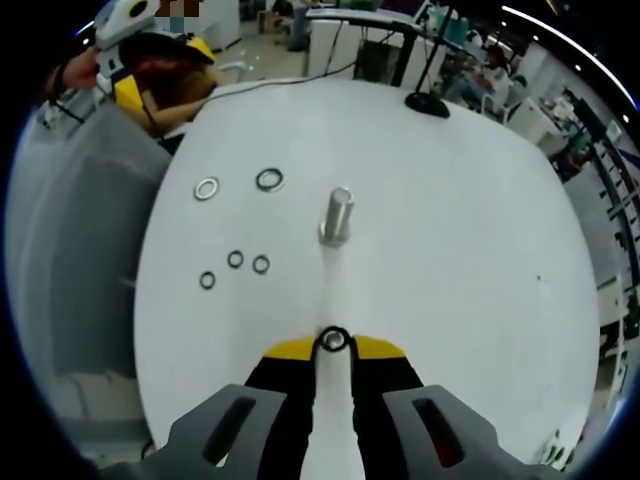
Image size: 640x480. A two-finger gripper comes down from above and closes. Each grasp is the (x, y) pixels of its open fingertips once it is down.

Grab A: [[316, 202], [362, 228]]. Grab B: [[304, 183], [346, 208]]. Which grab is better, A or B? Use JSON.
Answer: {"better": "A", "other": "finger_hits_object"}

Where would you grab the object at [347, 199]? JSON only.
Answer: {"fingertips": [[318, 208], [356, 225]]}

